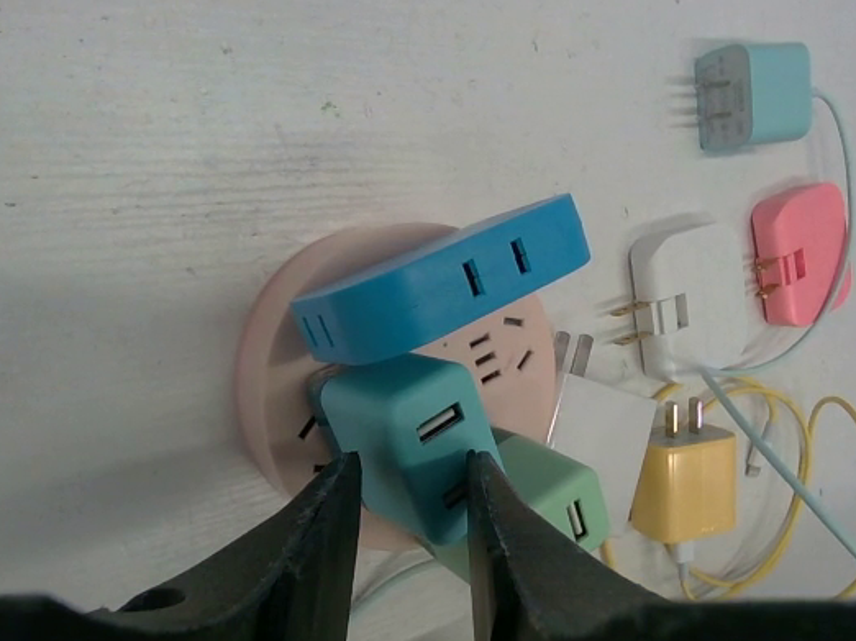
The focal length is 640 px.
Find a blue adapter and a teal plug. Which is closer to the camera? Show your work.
Blue adapter: at (410, 300), depth ≈ 12.2 cm
Teal plug: at (753, 87), depth ≈ 25.7 cm
Comparison: 12.2 < 25.7
Answer: blue adapter
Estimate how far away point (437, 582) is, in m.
0.236
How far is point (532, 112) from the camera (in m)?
0.232
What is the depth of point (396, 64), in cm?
20.3
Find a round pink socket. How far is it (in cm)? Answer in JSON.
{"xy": [509, 351], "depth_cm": 20.7}
